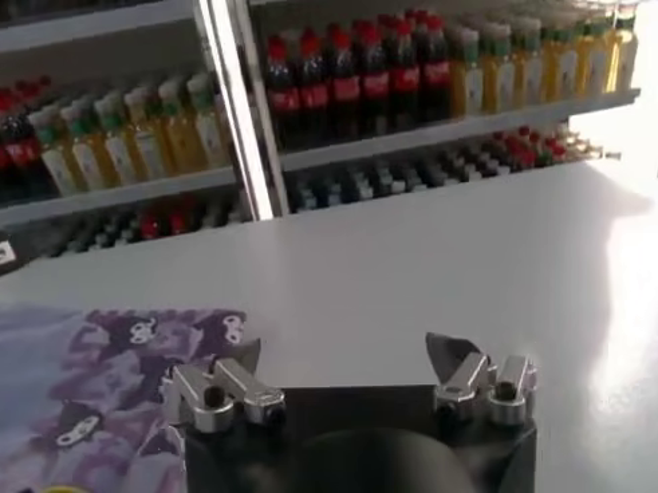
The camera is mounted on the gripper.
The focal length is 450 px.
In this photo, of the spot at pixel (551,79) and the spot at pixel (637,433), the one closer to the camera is the spot at pixel (637,433).
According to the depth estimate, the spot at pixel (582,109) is 41.5 inches from the camera.
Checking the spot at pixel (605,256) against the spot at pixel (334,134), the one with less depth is the spot at pixel (605,256).
